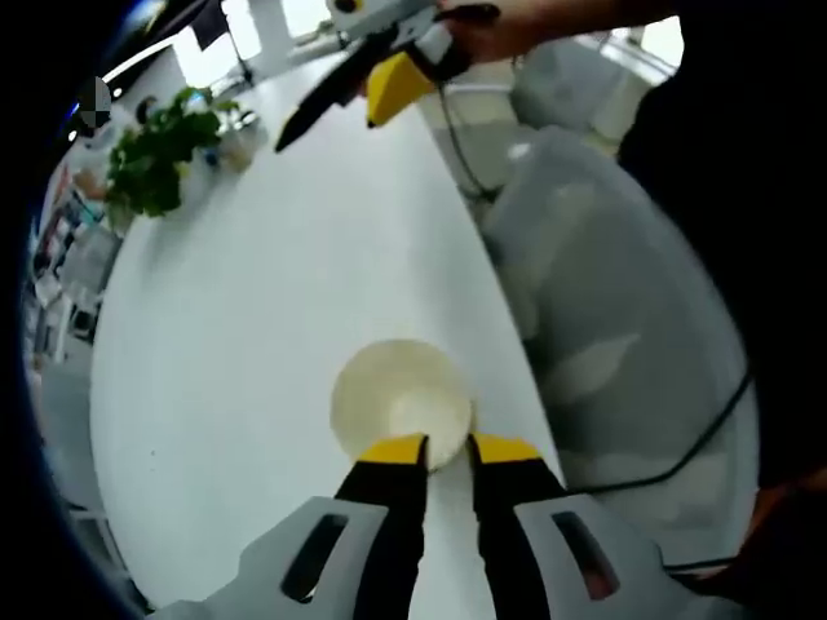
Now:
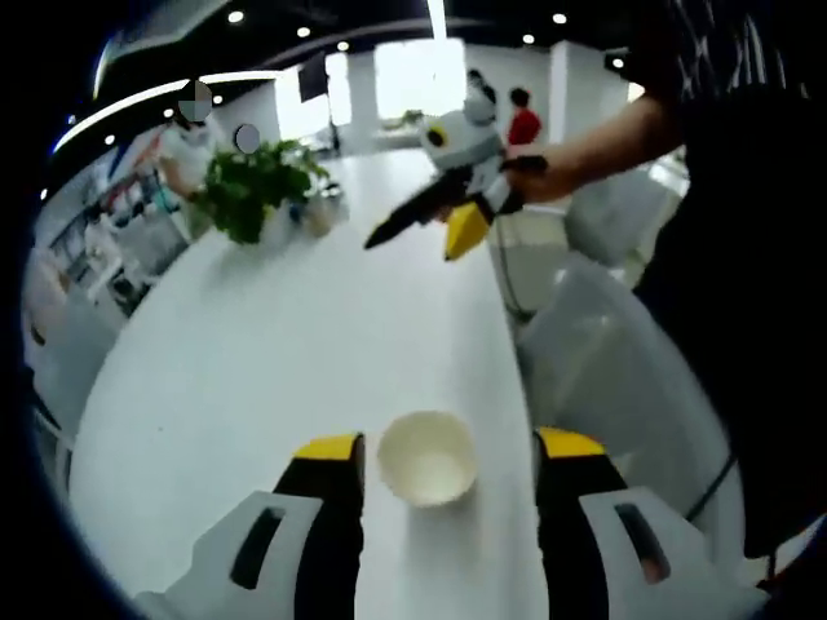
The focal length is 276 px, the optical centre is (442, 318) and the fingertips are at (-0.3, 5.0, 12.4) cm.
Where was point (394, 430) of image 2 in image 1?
[355, 366]
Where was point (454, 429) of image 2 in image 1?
[431, 360]
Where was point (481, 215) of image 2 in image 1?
[414, 66]
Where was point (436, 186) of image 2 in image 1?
[354, 58]
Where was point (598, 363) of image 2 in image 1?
[584, 243]
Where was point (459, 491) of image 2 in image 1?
[456, 440]
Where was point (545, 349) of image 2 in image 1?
[516, 229]
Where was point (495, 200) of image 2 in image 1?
[432, 49]
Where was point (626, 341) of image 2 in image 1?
[613, 214]
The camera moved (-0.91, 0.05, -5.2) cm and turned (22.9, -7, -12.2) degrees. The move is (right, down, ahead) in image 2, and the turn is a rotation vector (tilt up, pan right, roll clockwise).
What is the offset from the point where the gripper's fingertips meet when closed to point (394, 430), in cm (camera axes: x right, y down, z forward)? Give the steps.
Match in image 1: (355, 366)
Lens distortion: too large to triangulate
Depth: about 18.7 cm
Right of the camera: about -3.5 cm
Down from the camera: about 8.2 cm
Offset = (right, down, depth) - fingertips = (-3.5, 8.2, 18.7) - (-0.3, 5.0, 12.4) = (-3.2, 3.2, 6.3) cm
Is that point where the fingertips would close? no
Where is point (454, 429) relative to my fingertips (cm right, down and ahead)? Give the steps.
Match in image 1: (431, 360)
Lens distortion: too large to triangulate
Depth: about 19.2 cm
Right of the camera: about 0.9 cm
Down from the camera: about 8.2 cm
Offset = (right, down, depth) - fingertips = (0.9, 8.2, 19.2) - (-0.3, 5.0, 12.4) = (1.2, 3.2, 6.8) cm
Is that point where the fingertips would close? no
